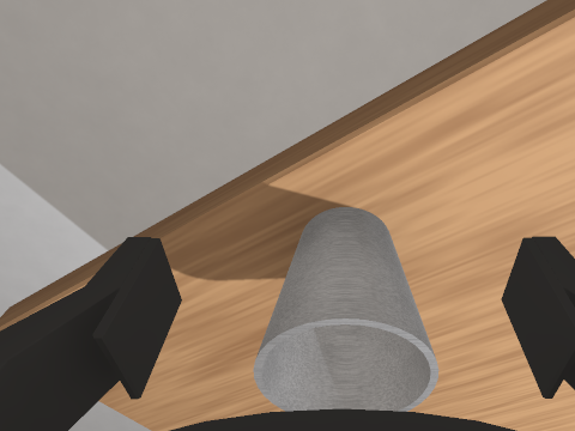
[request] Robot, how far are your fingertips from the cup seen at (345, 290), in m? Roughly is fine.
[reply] around 0.05 m
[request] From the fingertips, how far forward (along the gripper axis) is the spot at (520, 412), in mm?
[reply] around 90 mm
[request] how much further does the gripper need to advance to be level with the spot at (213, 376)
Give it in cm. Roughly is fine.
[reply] around 9 cm
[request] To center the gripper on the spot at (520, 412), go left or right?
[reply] right
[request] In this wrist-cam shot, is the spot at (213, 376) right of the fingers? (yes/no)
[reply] no
